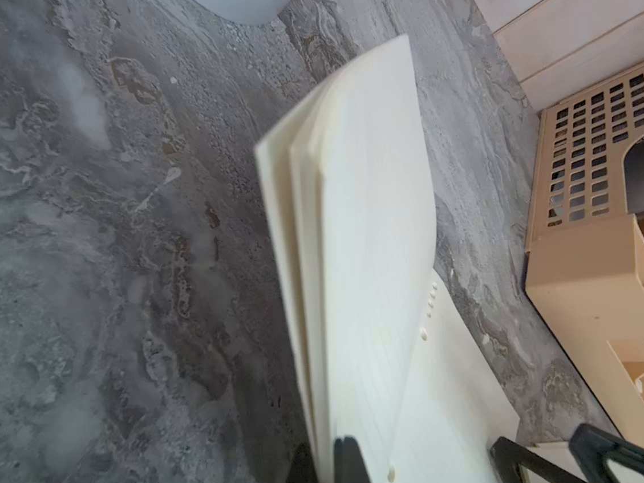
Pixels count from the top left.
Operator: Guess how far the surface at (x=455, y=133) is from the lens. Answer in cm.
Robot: The surface at (x=455, y=133) sits about 35.4 cm away.
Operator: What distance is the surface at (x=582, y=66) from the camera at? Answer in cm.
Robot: 50.1 cm from the camera.
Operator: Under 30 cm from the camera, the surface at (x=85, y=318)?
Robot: Yes
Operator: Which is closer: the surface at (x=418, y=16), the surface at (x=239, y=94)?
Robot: Pretty sure it's the surface at (x=239, y=94).
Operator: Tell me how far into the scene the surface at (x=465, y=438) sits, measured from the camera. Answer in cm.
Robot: Roughly 25.2 cm.
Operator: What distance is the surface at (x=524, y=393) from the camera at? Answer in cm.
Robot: Estimated at 33.2 cm.
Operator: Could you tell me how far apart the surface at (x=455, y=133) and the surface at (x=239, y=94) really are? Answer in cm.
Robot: About 22.7 cm, straight-line.
